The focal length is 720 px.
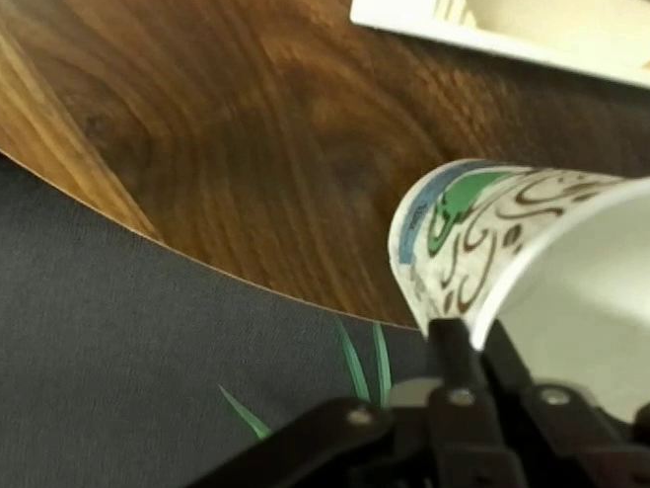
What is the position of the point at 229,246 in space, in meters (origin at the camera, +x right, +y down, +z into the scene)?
(-0.035, 0.001, 0.263)

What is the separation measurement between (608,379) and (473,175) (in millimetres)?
73

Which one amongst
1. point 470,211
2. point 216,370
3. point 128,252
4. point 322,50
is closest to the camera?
point 470,211

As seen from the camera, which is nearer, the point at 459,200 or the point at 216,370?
the point at 459,200

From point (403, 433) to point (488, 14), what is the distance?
0.582 feet

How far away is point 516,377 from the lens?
136mm

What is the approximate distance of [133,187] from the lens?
0.248m

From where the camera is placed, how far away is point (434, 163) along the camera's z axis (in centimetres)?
27.1

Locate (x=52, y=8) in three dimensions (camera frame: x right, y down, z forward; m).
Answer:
(-0.083, -0.071, 0.226)

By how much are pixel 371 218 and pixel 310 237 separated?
24 millimetres

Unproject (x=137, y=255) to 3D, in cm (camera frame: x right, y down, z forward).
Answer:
(-24.2, 1.5, 93.7)

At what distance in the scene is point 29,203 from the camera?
924 mm

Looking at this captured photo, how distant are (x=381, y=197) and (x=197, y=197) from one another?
0.220ft

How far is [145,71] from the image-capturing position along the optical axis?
23.8 centimetres

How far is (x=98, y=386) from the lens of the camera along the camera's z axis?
0.978m

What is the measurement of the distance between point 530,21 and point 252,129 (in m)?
0.105

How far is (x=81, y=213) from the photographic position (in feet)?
3.067

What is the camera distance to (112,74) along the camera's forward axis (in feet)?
0.774

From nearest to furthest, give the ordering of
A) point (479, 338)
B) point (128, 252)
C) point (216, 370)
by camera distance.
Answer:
point (479, 338)
point (128, 252)
point (216, 370)

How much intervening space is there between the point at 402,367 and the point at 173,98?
0.814 metres

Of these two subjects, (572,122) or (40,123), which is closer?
(40,123)

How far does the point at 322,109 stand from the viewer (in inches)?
10.03
